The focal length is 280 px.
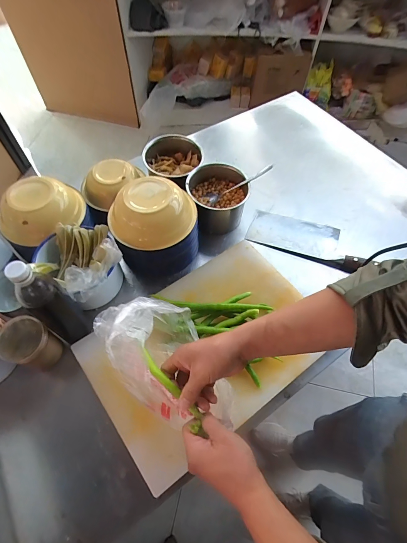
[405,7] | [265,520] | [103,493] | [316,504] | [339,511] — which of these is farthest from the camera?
[405,7]

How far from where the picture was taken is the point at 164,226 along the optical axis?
24.24 inches

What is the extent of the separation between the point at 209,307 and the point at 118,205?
11.45 inches

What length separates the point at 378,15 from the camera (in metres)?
1.557

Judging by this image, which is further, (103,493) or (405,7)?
(405,7)

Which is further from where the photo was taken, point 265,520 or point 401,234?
point 401,234

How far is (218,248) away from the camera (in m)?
0.736

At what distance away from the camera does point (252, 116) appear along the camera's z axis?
109.5cm

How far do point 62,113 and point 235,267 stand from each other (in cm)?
220.5

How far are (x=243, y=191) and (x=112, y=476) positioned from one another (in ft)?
2.190

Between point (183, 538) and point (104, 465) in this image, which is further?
point (183, 538)

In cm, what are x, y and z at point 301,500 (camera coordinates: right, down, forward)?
(37.0, 86.2, 97.4)

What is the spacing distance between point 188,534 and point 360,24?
2475 millimetres

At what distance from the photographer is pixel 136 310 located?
440 mm

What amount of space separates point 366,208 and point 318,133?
12.59 inches

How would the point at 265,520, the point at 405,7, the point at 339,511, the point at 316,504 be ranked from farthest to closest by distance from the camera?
the point at 405,7 > the point at 316,504 > the point at 339,511 > the point at 265,520

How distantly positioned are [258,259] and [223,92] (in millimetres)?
1924

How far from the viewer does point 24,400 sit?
530 mm

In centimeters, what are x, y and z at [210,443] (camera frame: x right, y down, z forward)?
(1.0, 22.1, 34.0)

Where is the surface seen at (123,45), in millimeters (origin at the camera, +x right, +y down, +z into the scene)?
(-455, -1282, 1795)

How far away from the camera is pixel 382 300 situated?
0.330 metres

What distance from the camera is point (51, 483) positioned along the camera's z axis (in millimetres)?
449

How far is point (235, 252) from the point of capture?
712 mm
